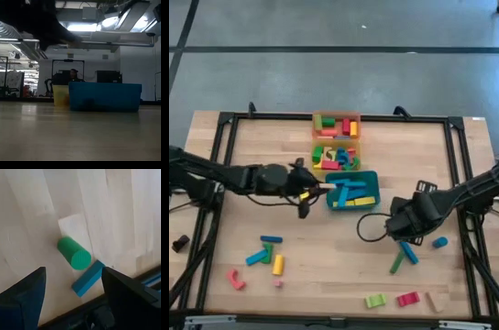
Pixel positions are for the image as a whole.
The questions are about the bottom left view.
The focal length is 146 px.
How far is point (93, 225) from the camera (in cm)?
24.6
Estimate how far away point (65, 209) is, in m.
0.22
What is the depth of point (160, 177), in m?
0.25
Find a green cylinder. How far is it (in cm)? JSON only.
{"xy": [73, 253], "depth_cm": 18.7}
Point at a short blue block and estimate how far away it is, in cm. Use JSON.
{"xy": [88, 277], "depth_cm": 26.3}
